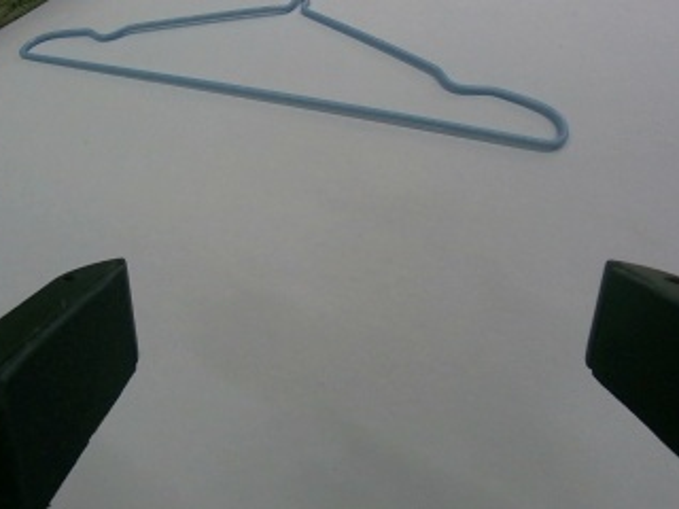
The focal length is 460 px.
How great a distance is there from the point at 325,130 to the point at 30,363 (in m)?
0.231

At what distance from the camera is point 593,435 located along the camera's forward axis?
167 millimetres

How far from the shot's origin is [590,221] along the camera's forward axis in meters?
0.219

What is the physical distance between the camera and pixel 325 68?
30.3 centimetres

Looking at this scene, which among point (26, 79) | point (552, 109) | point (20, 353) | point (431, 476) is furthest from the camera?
point (26, 79)

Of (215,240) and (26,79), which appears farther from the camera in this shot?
(26,79)

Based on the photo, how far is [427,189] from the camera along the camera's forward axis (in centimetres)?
23.8

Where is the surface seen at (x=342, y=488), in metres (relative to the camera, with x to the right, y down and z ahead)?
(0.001, 0.083, 0.163)

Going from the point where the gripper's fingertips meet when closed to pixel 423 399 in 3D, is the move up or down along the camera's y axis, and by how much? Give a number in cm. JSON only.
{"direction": "down", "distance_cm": 4.9}

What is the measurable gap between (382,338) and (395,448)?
44 mm

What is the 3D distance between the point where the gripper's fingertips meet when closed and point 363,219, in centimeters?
12.1

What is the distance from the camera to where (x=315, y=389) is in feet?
0.605

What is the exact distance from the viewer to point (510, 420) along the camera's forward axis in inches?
6.77

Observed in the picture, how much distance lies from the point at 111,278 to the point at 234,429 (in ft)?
0.382

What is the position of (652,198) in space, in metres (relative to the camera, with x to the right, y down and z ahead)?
(0.147, -0.026, 0.223)

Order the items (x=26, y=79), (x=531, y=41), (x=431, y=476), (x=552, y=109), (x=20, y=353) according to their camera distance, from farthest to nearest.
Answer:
(x=26, y=79) → (x=531, y=41) → (x=552, y=109) → (x=431, y=476) → (x=20, y=353)

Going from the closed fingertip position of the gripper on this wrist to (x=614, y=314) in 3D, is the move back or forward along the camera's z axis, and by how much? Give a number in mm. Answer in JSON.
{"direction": "back", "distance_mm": 23}

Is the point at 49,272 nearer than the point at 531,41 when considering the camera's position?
Yes

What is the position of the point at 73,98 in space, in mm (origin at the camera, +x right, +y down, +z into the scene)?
(-185, -108, 309)

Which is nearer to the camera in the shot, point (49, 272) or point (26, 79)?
point (49, 272)

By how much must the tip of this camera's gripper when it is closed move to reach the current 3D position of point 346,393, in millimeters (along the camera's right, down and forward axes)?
(0, 48, 70)

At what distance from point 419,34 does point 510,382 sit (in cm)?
24.1

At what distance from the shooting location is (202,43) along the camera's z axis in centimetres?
33.5

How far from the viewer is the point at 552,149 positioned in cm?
24.6

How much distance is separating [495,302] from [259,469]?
0.117 meters

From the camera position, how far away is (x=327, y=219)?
9.16 inches
